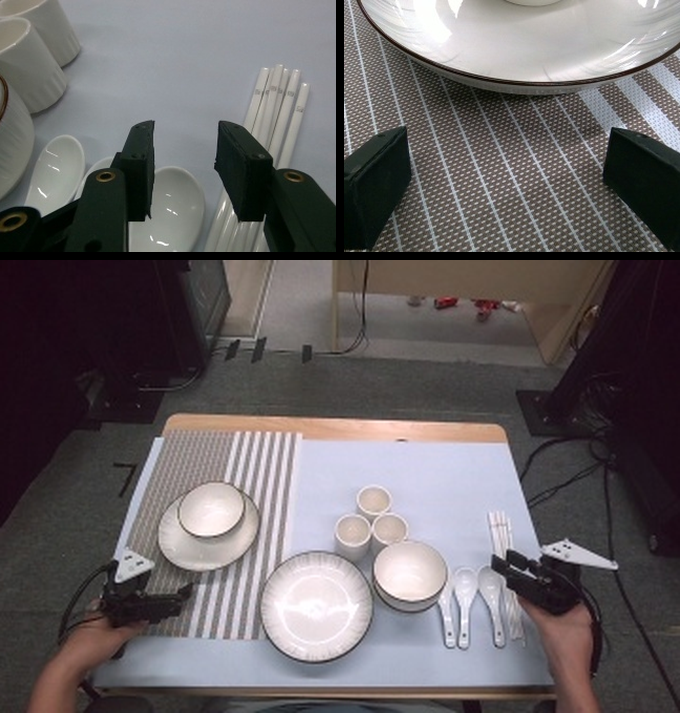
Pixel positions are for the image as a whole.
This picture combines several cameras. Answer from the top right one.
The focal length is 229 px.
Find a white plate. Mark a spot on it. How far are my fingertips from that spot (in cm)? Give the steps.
Where the fingertips would meet: pixel (506, 141), depth ≈ 11.4 cm
White plate: pixel (527, 47), depth ≈ 12.5 cm
Ahead = object depth - fingertip depth = 12.5 - 11.4 = 1.1 cm
Right of the fingertips ≈ 1.3 cm
Down from the fingertips ≈ -5.0 cm
Distance = √(ahead² + right² + down²) = √(1.1² + 1.3² + (-5.0)²) = 5.3 cm
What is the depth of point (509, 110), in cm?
11.4
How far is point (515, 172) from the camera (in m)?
0.099
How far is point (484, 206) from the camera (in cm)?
9.3
